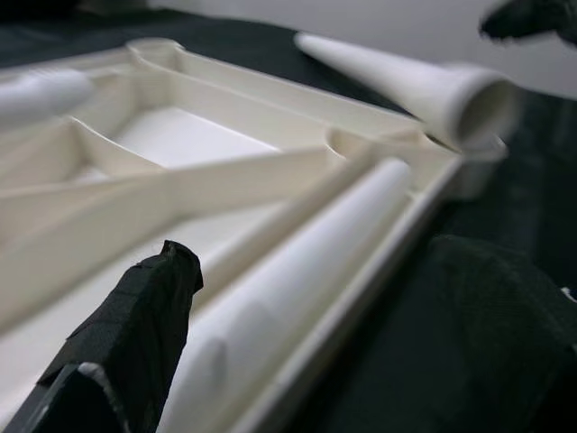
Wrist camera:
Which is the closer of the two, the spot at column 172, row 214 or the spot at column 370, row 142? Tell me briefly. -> The spot at column 172, row 214 is nearer.
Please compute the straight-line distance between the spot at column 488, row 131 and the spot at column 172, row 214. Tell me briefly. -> It's about 20.7 centimeters.
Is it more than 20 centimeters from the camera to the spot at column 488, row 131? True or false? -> true
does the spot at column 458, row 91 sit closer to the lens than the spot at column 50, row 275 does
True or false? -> false
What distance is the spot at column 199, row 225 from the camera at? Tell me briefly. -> 20.6 centimeters.
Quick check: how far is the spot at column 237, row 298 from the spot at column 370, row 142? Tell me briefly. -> I'd say 15.0 centimeters.
